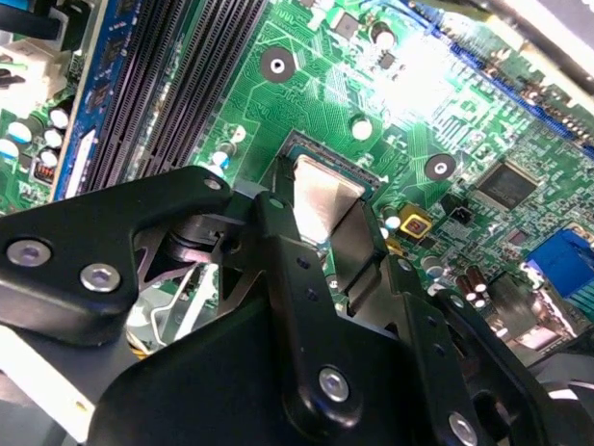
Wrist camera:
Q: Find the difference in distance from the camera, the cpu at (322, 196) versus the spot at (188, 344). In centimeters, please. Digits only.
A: 8.7
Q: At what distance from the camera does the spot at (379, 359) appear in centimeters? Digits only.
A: 8.6
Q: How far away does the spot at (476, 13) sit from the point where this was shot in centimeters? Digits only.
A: 6.3
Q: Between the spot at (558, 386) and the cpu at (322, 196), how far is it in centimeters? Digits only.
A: 11.4
